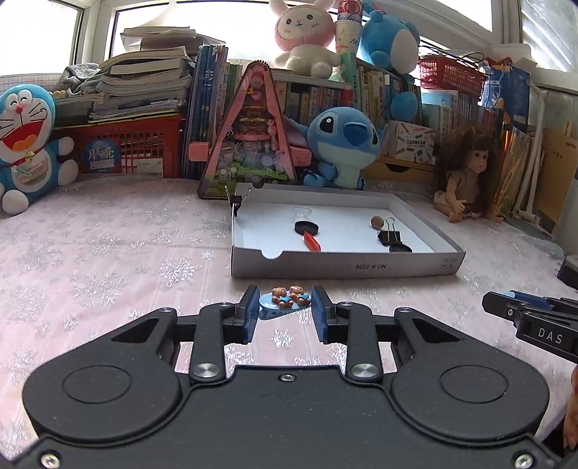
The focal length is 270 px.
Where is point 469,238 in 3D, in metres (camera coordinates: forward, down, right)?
(0.438, 0.022, 0.353)

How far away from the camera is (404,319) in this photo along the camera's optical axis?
88 millimetres

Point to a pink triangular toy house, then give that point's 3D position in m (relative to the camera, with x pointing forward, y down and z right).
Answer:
(249,137), at (0.451, -0.157, -0.066)

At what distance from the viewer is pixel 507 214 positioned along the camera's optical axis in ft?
2.175

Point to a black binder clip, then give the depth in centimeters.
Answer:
(390, 235), 37.7 centimeters

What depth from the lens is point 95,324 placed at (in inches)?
6.81

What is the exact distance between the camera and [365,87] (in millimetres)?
590

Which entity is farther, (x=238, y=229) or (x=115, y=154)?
(x=115, y=154)

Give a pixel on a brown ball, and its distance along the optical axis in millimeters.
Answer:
(376, 222), 418 millimeters

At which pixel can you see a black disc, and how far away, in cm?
[307,228], 37.4 cm

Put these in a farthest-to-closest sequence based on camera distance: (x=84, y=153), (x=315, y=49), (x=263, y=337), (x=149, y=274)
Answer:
1. (x=315, y=49)
2. (x=84, y=153)
3. (x=149, y=274)
4. (x=263, y=337)

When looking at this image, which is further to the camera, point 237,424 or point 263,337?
point 263,337

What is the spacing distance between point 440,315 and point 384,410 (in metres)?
0.249

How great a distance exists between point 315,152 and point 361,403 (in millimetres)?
482

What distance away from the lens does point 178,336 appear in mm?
87

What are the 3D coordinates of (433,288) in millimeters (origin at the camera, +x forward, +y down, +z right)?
(286, 74, 177)

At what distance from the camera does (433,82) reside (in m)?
0.618

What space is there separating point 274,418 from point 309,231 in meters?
0.327

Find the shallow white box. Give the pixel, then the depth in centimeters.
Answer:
(346, 265), 27.5 centimeters

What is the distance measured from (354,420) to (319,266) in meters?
0.228

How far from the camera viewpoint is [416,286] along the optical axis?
11.26 inches

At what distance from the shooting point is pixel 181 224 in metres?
0.352
